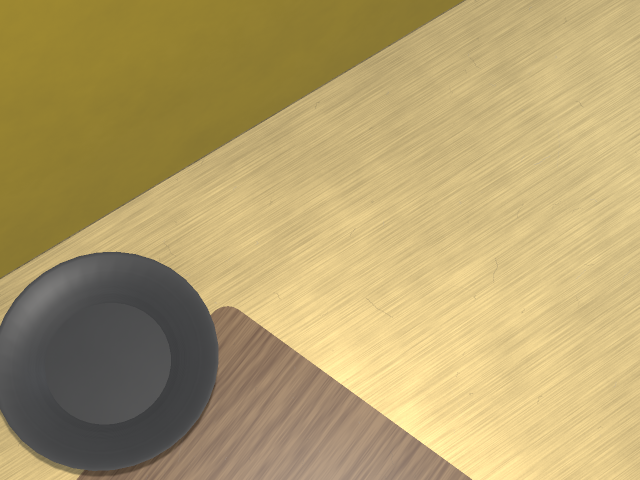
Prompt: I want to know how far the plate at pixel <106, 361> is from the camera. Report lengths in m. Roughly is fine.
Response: 0.89 meters

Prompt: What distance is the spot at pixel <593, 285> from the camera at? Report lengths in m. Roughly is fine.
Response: 0.92 meters

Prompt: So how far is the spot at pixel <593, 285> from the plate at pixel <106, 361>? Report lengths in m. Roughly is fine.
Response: 0.36 meters

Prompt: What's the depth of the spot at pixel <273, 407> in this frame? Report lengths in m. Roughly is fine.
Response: 0.89 meters

